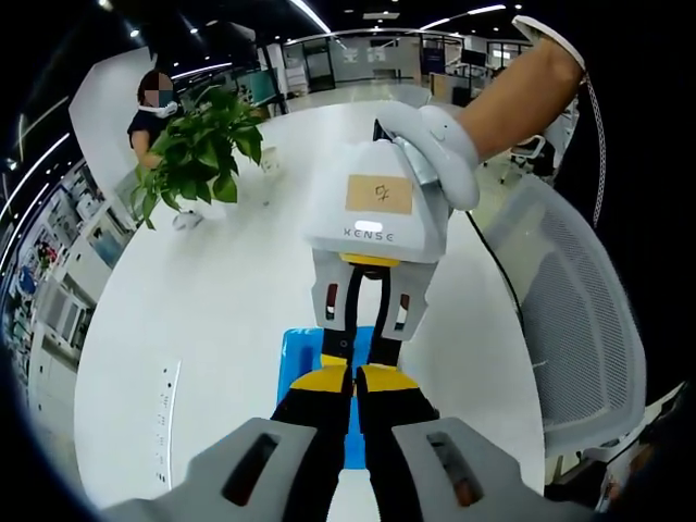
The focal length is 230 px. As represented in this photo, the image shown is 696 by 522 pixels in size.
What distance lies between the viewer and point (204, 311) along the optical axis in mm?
364

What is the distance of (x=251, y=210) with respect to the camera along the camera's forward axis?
55.4 cm

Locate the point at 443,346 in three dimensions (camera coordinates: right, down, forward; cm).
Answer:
(12.3, 11.5, 28.5)

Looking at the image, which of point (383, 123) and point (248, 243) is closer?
point (383, 123)

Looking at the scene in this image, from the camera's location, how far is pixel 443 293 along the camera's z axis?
0.338 meters

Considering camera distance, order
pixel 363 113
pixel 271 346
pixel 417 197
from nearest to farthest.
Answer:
1. pixel 417 197
2. pixel 271 346
3. pixel 363 113

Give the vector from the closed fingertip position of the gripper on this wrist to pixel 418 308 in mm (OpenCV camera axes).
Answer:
(41, -27, 37)

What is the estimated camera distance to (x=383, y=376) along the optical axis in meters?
0.094

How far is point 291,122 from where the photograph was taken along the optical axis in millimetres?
1128

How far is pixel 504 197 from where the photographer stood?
5.246 ft

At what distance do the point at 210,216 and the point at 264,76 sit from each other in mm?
1334

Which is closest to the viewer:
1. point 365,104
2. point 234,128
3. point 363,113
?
point 234,128

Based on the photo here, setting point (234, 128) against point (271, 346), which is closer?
point (271, 346)

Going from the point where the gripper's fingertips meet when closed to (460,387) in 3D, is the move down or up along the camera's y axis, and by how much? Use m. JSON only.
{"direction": "down", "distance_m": 0.104}

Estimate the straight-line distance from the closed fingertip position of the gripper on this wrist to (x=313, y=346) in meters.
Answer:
0.203

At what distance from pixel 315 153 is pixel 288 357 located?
0.688m

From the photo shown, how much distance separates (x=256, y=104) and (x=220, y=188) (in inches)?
50.75

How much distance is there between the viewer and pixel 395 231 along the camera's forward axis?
3.41 inches

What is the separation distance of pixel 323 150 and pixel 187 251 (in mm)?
556

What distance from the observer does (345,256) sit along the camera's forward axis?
10.2 centimetres

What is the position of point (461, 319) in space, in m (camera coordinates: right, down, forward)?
(0.159, 0.084, 0.305)

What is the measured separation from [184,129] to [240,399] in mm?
547

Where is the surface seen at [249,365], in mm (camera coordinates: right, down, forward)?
(-155, 155, 295)

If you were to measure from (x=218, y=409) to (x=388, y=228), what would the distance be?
0.356 metres

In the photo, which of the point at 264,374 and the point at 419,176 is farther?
the point at 264,374

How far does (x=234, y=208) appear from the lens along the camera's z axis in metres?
0.577

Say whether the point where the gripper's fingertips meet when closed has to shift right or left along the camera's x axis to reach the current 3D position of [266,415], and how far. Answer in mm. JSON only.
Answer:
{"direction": "left", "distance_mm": 120}
